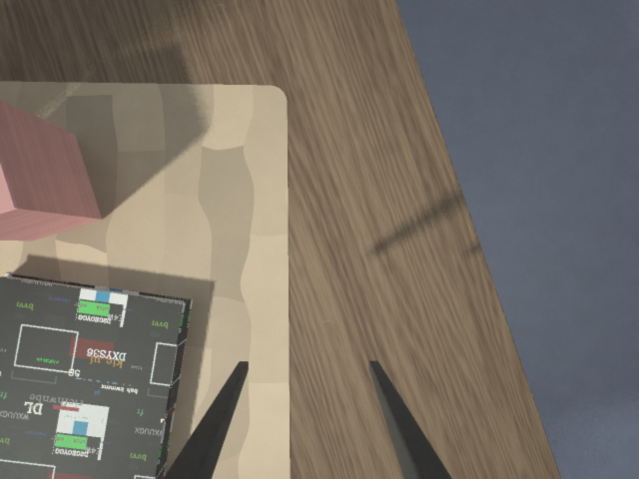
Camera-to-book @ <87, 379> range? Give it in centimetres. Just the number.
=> 20.3
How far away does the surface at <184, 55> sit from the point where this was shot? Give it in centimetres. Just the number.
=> 22.5
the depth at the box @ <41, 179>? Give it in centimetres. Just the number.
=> 17.6
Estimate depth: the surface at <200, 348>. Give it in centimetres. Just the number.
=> 22.1
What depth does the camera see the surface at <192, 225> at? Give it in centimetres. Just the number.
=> 22.2
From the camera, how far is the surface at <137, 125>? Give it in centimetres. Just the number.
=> 22.2
